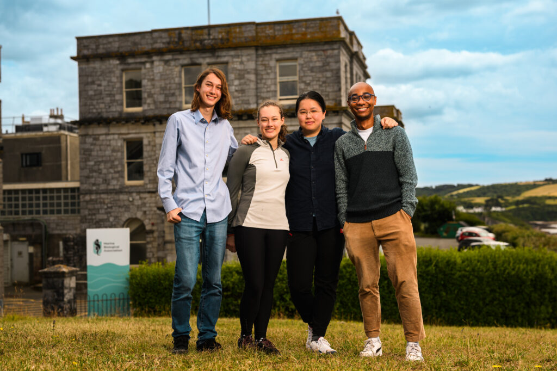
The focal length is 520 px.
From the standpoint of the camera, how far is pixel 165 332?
6.51 metres

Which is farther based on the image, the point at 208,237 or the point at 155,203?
the point at 155,203

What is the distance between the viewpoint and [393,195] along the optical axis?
15.1 ft

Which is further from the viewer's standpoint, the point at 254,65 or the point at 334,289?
the point at 254,65

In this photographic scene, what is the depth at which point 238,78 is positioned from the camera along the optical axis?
74.7ft

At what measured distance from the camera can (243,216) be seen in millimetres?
4695

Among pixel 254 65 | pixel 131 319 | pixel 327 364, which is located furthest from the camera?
pixel 254 65

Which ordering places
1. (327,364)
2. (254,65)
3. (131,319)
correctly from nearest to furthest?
(327,364) → (131,319) → (254,65)

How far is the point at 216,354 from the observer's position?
14.9 ft

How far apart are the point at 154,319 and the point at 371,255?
263 inches

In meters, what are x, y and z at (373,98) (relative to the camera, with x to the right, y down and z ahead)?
(0.90, -0.82, 4.86)

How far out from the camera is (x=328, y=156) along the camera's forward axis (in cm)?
494

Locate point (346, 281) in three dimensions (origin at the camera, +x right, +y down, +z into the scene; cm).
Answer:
(154, 219, 1177)

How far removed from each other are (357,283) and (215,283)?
23.9ft

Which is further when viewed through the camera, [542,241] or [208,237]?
[542,241]

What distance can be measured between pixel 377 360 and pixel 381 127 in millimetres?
2093

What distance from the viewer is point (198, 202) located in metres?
4.67

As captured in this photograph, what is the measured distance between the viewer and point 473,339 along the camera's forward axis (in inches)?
245

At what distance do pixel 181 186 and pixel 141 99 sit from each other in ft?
66.8

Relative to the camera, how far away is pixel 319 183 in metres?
4.84

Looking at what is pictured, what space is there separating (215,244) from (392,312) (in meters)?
7.81

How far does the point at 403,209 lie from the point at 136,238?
2071 cm

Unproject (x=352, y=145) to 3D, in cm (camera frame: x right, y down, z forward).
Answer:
(68, -37, 480)
